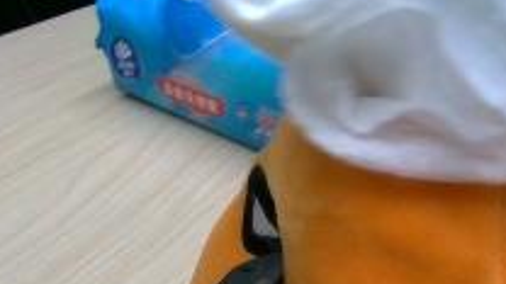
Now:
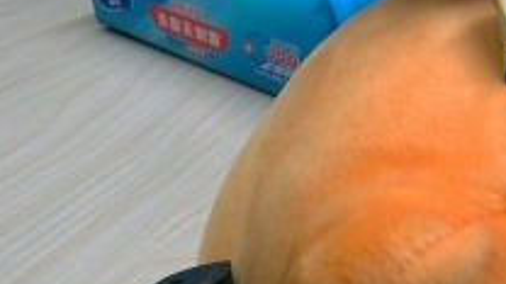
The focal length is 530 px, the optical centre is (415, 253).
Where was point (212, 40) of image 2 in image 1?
[211, 107]
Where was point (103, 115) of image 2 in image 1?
[111, 185]
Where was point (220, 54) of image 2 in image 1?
[218, 119]
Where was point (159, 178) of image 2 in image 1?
[152, 249]
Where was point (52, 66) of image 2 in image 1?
[73, 137]
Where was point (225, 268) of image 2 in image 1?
on the gripper
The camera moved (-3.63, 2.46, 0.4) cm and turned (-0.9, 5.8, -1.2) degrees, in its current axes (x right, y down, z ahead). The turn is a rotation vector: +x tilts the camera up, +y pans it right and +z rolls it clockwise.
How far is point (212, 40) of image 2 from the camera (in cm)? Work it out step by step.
In image 1: (211, 107)
Lens distortion: small
With the camera's turn undone = (211, 107) rotated by (0.9, -5.8, 1.2) degrees = (149, 86)
Shift in x = 149 − 212 = -63 px
Pixels from centre = 149 − 415 = -266 px
Depth = (focal length × move right − pixels from centre × move ahead) ÷ shift = (530 × (-3.63) − (-266) × 0.4) ÷ (-63) = (-1923.9 − (-106.4)) ÷ (-63) = -1817.5 ÷ (-63) = 28.8 cm
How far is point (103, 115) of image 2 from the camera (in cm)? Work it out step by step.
In image 1: (111, 185)
Lens distortion: small
With the camera's turn undone = (111, 185) rotated by (0.9, -5.8, 1.2) degrees = (36, 164)
Shift in x = 36 − 103 = -67 px
Pixels from centre = 36 − 415 = -379 px
Depth = (focal length × move right − pixels from centre × move ahead) ÷ shift = (530 × (-3.63) − (-379) × 0.4) ÷ (-67) = (-1923.9 − (-151.6)) ÷ (-67) = -1772.3 ÷ (-67) = 26.5 cm
